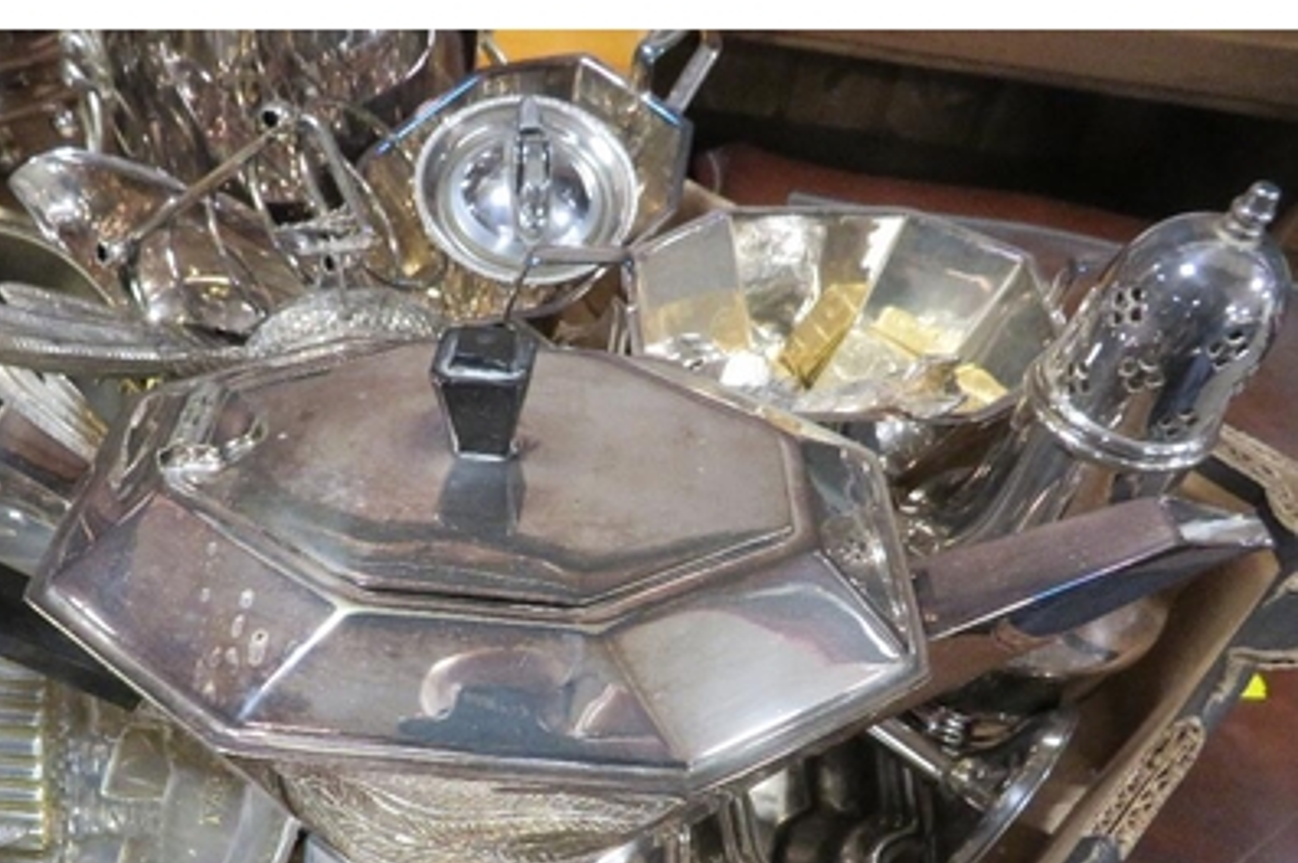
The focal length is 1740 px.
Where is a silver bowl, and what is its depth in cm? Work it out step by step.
Position in the image: (851, 321)
Opposite edges: (629, 276), (1034, 357)
Size in the image = √((1034 - 629)² + (357 - 276)²) = 413 px
True size ≈ 11.4 cm
Depth = focal length · true size / size in the image = 1740 · 11.4 / 413 = 48.0 cm
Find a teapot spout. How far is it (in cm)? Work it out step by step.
Position in the image: (1064, 580)
Opposite edges: (926, 629), (1253, 514)
Size in the image = √((1253 - 926)² + (629 - 514)²) = 347 px
True size ≈ 6.3 cm
Depth = focal length · true size / size in the image = 1740 · 6.3 / 347 = 31.6 cm
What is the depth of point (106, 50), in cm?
52.9
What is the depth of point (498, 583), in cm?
29.7
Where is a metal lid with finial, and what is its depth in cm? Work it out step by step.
Position in the image: (1168, 338)
Opposite edges: (1077, 456), (1280, 194)
Size in the image = √((1280 - 1077)² + (456 - 194)²) = 331 px
True size ≈ 7.0 cm
Depth = focal length · true size / size in the image = 1740 · 7.0 / 331 = 36.8 cm
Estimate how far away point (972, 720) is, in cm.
42.0
